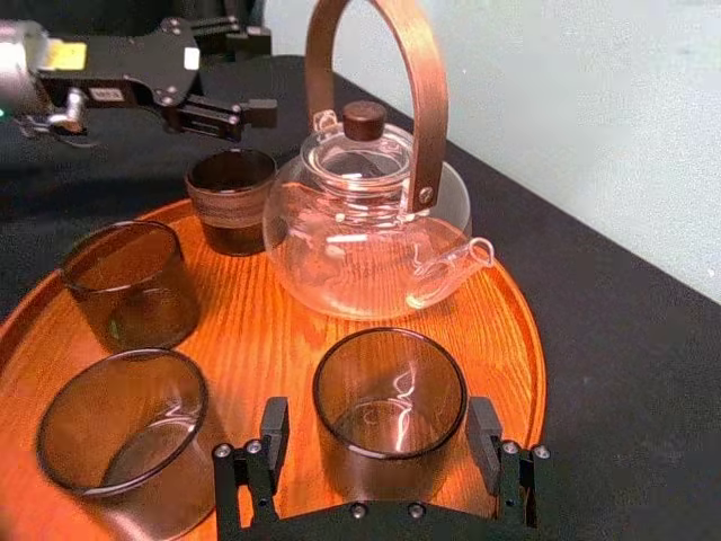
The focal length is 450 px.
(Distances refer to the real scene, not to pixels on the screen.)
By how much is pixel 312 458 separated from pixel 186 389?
0.242 feet

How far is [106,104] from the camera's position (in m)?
0.31

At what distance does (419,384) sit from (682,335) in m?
0.21

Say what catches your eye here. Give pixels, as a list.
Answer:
- glass (389, 408)

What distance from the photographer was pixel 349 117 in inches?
10.35

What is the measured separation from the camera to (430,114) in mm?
213

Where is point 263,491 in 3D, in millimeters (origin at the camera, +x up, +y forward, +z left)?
(-69, 142, 32)

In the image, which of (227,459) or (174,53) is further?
(174,53)

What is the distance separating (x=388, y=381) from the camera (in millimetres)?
209

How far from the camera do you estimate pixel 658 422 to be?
247mm

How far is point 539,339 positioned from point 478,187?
0.679 ft

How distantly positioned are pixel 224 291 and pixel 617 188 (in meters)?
0.32

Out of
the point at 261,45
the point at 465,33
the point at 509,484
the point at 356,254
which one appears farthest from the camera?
the point at 465,33

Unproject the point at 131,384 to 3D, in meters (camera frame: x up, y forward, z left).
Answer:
(-0.053, 0.218, 0.115)

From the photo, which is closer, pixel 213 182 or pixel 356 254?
pixel 356 254

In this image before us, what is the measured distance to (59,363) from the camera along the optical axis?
0.900ft

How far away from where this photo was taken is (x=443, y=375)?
0.19m

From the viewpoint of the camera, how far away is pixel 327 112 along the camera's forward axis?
31.5 cm
